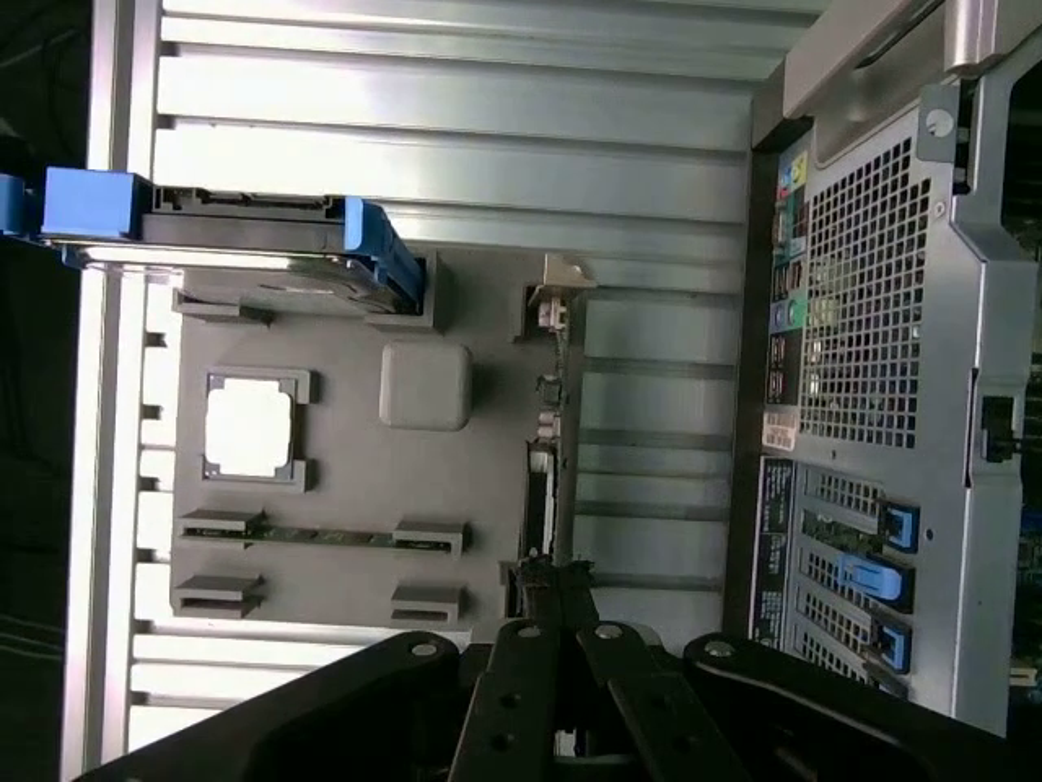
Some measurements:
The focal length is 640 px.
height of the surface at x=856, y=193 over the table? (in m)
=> 0.092 m
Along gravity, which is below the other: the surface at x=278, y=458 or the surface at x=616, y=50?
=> the surface at x=616, y=50
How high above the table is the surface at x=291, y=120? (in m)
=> 0.000 m
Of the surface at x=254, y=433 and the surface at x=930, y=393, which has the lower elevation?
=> the surface at x=254, y=433
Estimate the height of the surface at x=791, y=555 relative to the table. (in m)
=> 0.016 m
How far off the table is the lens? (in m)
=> 0.354 m
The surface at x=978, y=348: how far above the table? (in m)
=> 0.167 m
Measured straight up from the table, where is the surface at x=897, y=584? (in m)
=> 0.140 m
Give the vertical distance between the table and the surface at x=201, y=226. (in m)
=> 0.155 m
